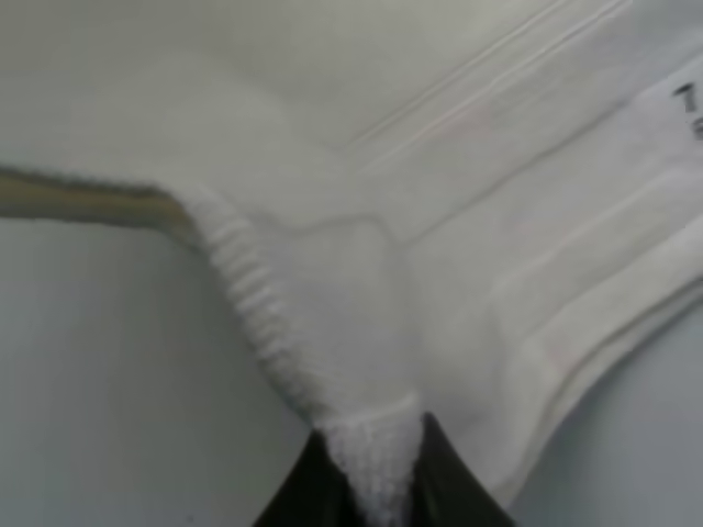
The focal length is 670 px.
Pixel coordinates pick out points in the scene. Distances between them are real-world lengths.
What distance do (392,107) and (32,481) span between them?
18.8cm

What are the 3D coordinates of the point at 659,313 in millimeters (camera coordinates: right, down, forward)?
(106, 17, 235)

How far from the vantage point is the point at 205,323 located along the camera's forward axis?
240mm

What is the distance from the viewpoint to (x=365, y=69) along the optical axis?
230 millimetres

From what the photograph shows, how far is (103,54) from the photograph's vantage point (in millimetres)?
229

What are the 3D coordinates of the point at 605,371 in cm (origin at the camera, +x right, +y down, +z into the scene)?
(8.9, 3.7, 23.8)

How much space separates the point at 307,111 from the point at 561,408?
138 mm

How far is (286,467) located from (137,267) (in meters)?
0.09

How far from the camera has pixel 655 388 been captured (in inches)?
9.53

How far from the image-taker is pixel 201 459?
0.25m

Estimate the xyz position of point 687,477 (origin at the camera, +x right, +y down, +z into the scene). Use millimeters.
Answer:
(122, 78, 248)

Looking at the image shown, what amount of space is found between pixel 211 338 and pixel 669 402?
0.17 metres

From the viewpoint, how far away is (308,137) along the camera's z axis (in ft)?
0.77

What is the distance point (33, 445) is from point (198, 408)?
62 mm

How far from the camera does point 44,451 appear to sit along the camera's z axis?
0.808 feet

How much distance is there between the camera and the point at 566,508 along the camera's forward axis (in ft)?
0.81

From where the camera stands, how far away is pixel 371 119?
0.764 ft

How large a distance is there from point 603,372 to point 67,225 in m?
0.20
